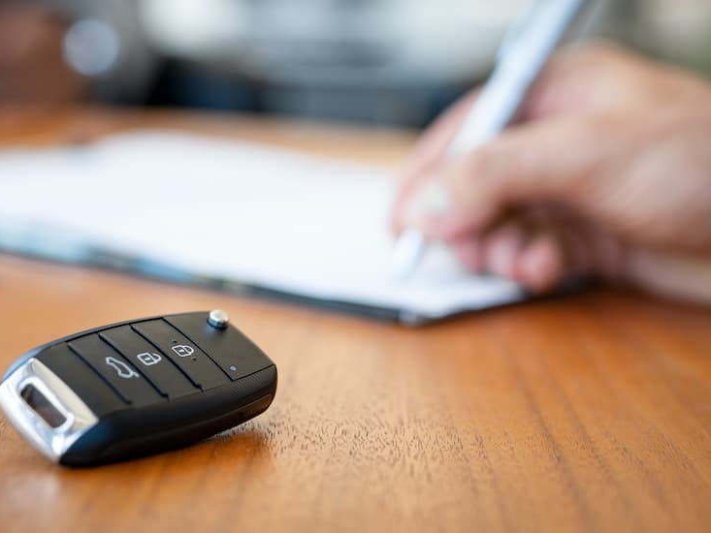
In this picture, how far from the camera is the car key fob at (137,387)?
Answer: I'd say 32.5 cm.
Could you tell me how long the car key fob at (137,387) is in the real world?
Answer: Around 6.7 cm, longest side.
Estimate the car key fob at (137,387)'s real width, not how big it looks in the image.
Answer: Around 3.2 cm, I'd say.
